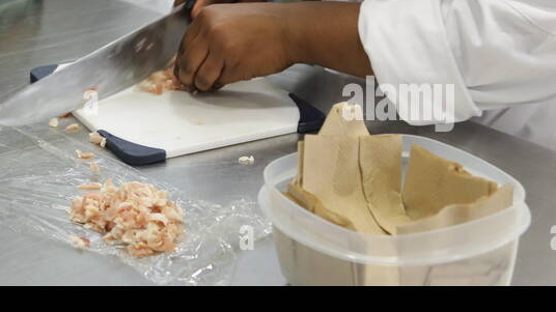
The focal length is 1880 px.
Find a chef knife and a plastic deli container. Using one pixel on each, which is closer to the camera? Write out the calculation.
Chef knife: pixel (100, 72), depth ≈ 189.6 cm
Plastic deli container: pixel (394, 253), depth ≈ 141.7 cm
Compare the depths: 141.7 < 189.6
Closer: plastic deli container
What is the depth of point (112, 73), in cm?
190.9
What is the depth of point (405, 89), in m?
1.799
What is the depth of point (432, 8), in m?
1.803
